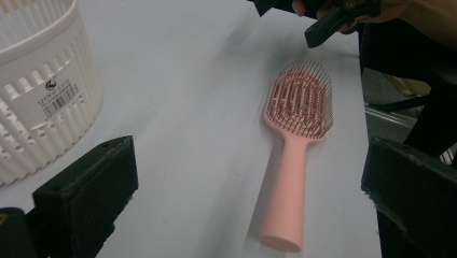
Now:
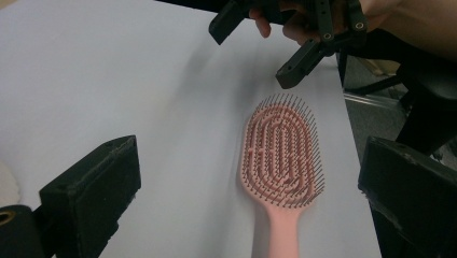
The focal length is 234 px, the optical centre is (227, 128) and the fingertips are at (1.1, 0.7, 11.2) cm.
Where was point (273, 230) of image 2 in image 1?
[285, 149]
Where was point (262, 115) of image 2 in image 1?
[286, 77]
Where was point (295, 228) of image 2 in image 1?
[304, 152]
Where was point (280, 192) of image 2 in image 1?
[295, 126]
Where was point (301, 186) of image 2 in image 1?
[313, 126]
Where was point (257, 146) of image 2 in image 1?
[280, 97]
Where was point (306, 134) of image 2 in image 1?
[322, 96]
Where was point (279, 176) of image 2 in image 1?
[296, 117]
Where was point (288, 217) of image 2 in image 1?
[299, 141]
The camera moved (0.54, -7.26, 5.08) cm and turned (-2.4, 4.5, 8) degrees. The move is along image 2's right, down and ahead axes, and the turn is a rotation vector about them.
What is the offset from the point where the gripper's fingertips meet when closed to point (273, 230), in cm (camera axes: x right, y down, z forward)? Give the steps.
In image 1: (285, 149)
Lens distortion: small
With the camera's turn undone = (285, 149) rotated by (2.4, -4.5, -8) degrees = (267, 132)
Disparity in y = 132 − 230 = -98 px
Pixels from centre = 132 − 128 = 4 px
Depth = (focal length × move down − pixels from centre × move ahead) / disparity = (234 × (-7.26) − 4 × 5.08) / (-98) = (-1698.84 − 20.32) / (-98) = -1719.16 / (-98) = 17.5 cm
Right of the camera = (x − centre x) × depth / focal length = (273 − 227) × 17.5 / 234 = 3.4 cm
Down from the camera = (y − centre y) × depth / focal length = (230 − 128) × 17.5 / 234 = 7.6 cm
From the fingertips = (right, down, depth) − fingertips = (3.4, 7.6, 17.5) − (1.1, 0.7, 11.2) = (2.3, 6.9, 6.3) cm
If I closed now, would that point be between the fingertips? no
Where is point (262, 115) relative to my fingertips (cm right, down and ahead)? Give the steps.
In image 1: (286, 77)
Lens distortion: small
With the camera's turn undone = (286, 77) rotated by (2.4, -4.5, -8) degrees = (259, 61)
Disparity in y = 61 − 115 = -54 px
Pixels from centre = 61 − 128 = -67 px
Depth = (focal length × move down − pixels from centre × move ahead) / disparity = (234 × (-7.26) − (-67) × 5.08) / (-54) = (-1698.84 − (-340.36)) / (-54) = -1358.48 / (-54) = 25.2 cm
Right of the camera = (x − centre x) × depth / focal length = (262 − 227) × 25.2 / 234 = 3.8 cm
Down from the camera = (y − centre y) × depth / focal length = (115 − 128) × 25.2 / 234 = -1.4 cm
From the fingertips = (right, down, depth) − fingertips = (3.8, -1.4, 25.2) − (1.1, 0.7, 11.2) = (2.7, -2.1, 14.0) cm
If I closed now, would that point be between the fingertips? no
